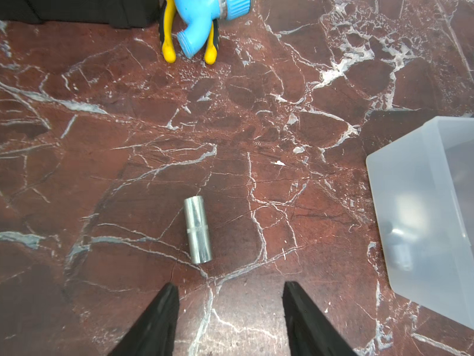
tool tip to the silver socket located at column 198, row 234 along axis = 2.2 inches
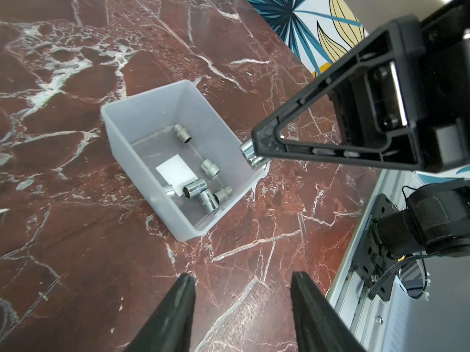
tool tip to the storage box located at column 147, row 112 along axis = 7.2 inches
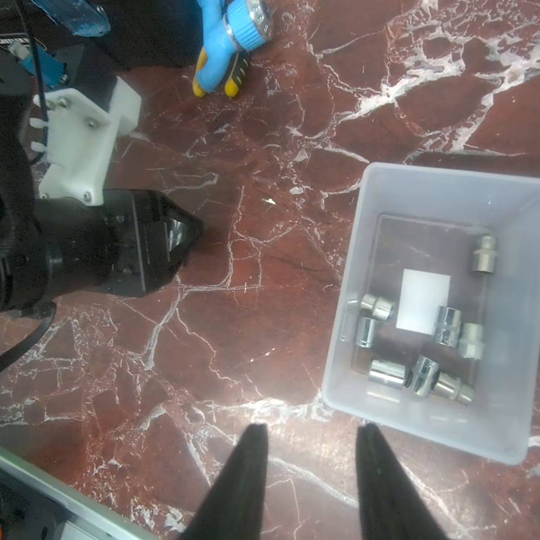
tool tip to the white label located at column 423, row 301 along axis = 5.7 inches
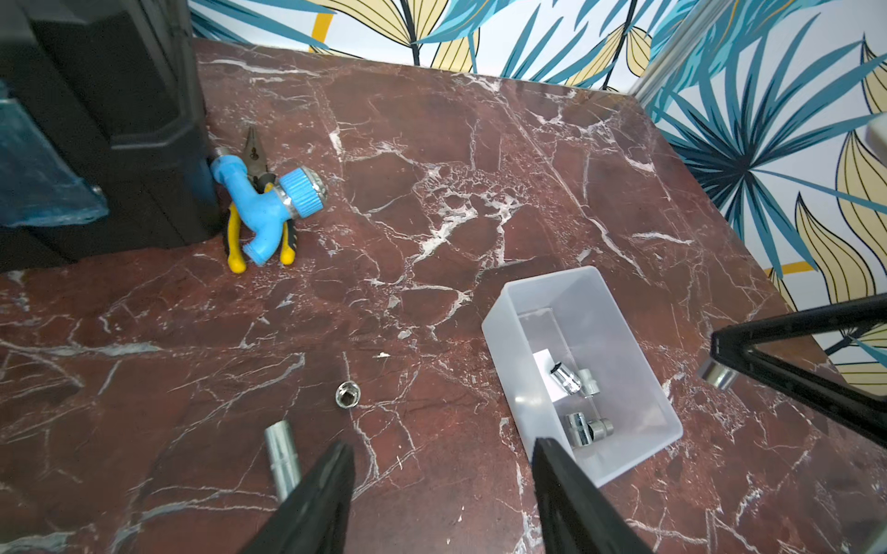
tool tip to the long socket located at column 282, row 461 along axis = 2.8 inches
